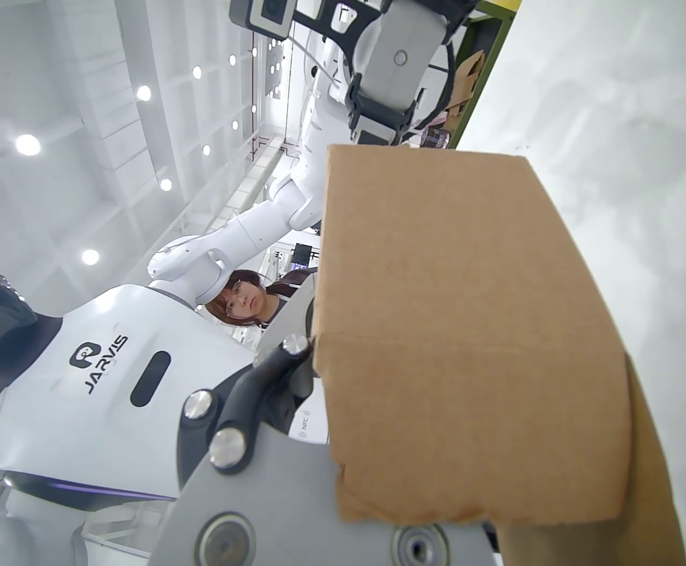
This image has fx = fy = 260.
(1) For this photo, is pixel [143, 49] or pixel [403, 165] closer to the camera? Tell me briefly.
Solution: Depth-wise, of pixel [143, 49] and pixel [403, 165], the nearer is pixel [403, 165].
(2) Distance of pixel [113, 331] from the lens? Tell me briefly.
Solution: The estimated depth of pixel [113, 331] from the camera is 31.5 centimetres.
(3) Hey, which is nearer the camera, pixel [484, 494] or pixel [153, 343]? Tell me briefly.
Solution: Of pixel [484, 494] and pixel [153, 343], the camera is closer to pixel [484, 494].
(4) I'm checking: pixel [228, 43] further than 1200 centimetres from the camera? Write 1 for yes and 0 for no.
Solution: 0
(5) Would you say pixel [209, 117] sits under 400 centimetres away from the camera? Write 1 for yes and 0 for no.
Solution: 0
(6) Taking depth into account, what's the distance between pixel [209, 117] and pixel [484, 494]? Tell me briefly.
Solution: The distance separating pixel [209, 117] and pixel [484, 494] is roughly 677.2 centimetres.
